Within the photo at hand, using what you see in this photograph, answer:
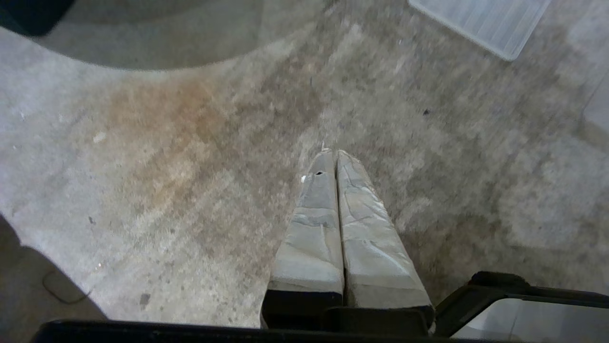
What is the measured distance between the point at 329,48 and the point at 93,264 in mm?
646

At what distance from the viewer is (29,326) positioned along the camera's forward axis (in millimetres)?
581

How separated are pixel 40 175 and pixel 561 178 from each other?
1054 millimetres

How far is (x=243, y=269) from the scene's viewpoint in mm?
592

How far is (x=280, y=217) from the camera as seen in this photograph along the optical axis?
0.605m

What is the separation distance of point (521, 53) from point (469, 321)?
23.44 inches

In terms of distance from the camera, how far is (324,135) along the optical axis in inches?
24.74

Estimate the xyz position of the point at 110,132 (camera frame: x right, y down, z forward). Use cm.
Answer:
(-39.9, -9.6, 63.2)

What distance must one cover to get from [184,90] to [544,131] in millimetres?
752

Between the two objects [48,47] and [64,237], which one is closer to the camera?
[64,237]

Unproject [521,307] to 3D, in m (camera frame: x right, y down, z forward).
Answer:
(0.248, 0.146, 0.348)

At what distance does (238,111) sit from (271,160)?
0.412 ft

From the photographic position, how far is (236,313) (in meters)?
0.582

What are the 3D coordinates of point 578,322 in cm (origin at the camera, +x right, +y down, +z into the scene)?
(31.1, 16.2, 34.5)

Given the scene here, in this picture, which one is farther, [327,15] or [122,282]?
[327,15]

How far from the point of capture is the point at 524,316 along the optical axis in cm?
34.7

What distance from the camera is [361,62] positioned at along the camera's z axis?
0.649 m

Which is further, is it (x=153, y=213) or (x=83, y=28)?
(x=83, y=28)

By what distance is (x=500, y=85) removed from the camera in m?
0.641

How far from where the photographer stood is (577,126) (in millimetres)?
629

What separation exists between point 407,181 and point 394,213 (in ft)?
0.228
